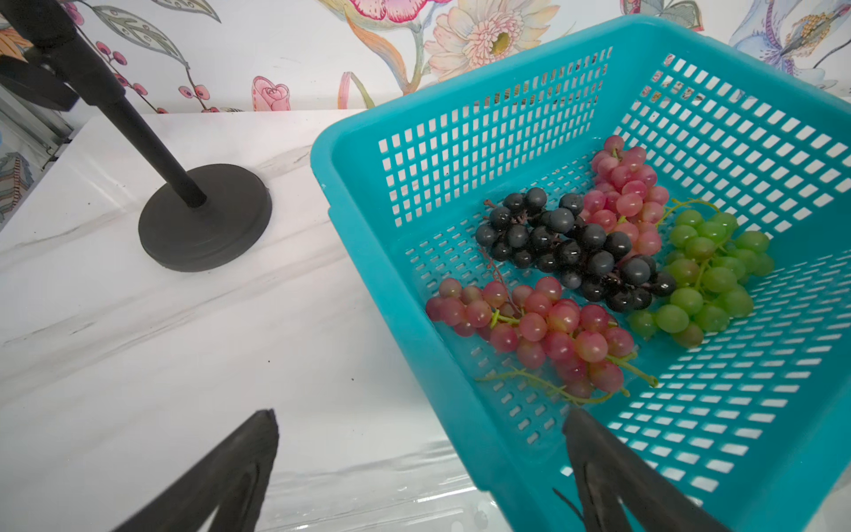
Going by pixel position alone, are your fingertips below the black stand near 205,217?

yes

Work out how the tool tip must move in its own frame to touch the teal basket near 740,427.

14.1 cm to the right, 3.4 cm down, 2.4 cm forward

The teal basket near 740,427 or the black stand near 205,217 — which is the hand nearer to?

the teal basket

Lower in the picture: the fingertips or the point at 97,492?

the point at 97,492

